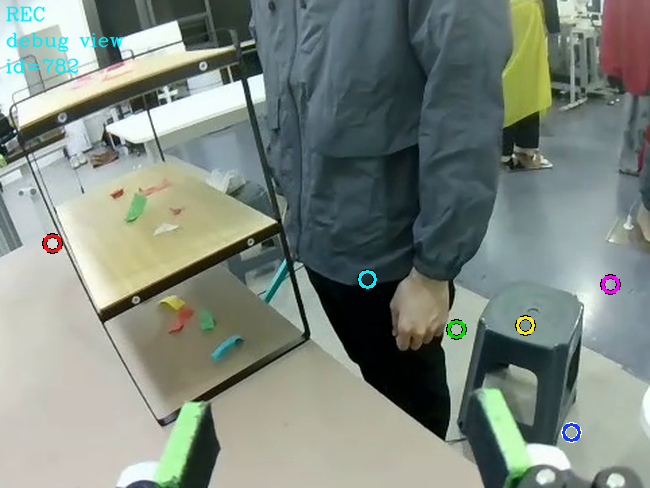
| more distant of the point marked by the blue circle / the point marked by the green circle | The point marked by the green circle |
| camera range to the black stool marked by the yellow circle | 114.6 cm |
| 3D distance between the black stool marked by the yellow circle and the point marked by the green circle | 55.7 cm |
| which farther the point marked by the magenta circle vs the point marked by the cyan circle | The point marked by the magenta circle |
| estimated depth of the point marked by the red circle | 101.2 cm |
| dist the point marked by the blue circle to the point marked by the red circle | 146.2 cm |
